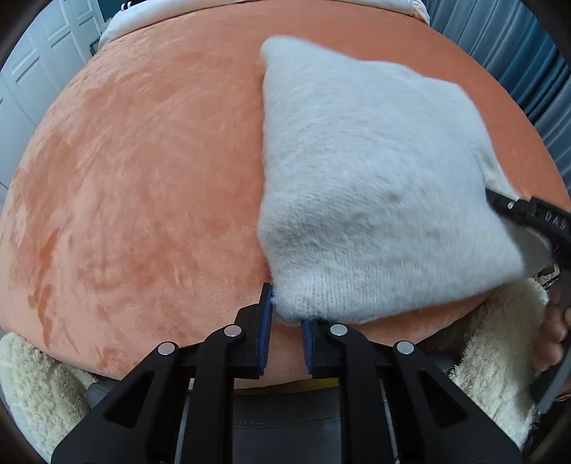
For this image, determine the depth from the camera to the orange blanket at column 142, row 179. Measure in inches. 6.3 inches
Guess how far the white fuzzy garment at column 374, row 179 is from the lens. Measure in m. 0.095 meters
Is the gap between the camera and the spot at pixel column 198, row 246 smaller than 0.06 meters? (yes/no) No
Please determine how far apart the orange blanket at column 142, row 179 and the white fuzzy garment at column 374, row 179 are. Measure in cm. 18.1 centimeters
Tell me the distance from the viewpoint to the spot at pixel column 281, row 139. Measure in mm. 120 millimeters
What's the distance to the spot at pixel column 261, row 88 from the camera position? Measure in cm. 20.1 centimeters
